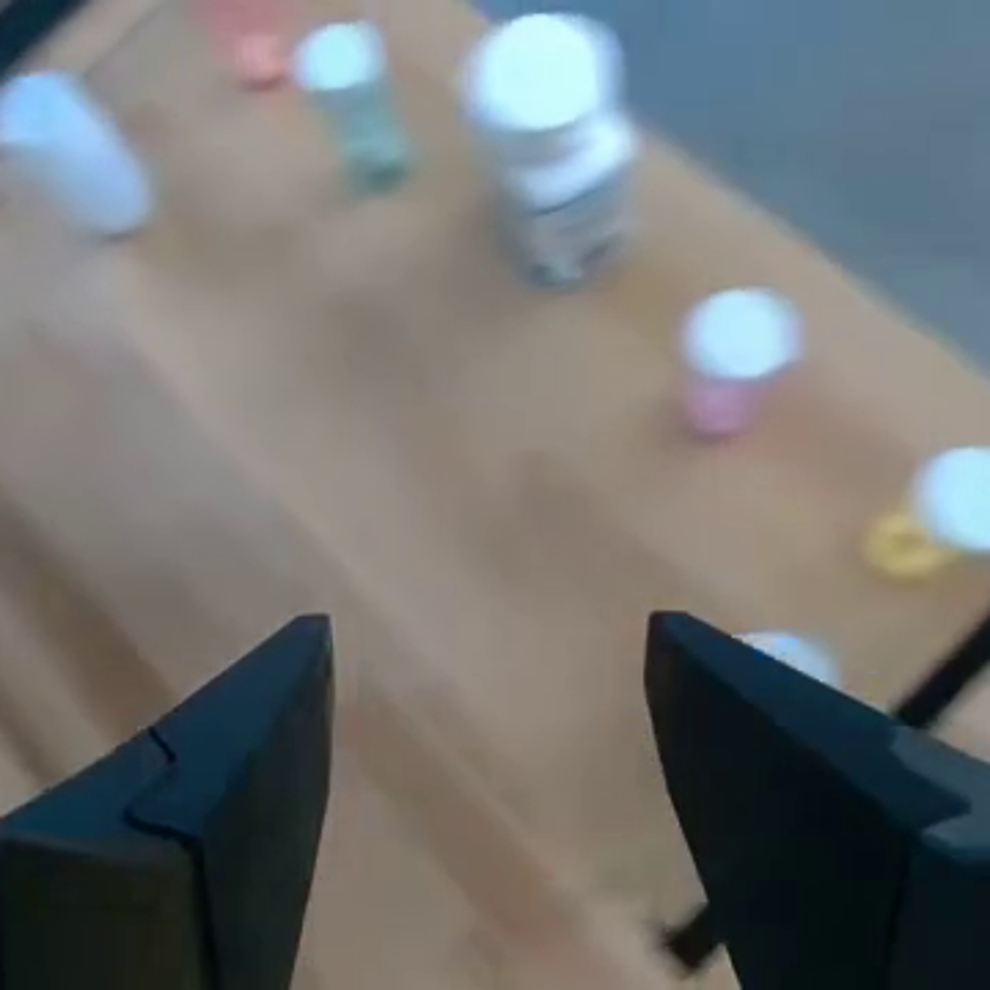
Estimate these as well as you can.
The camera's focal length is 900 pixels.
Operator: Does the small bottle at (336, 64) have to shift right to be in line with the gripper, which stays put? Write 1 for yes and 0 for no.
Robot: 1
Operator: Which way across the photo must the small bottle at (336, 64) be dragged so that it reaches the white bottle at (551, 125)? Answer right or left.
Robot: Right.
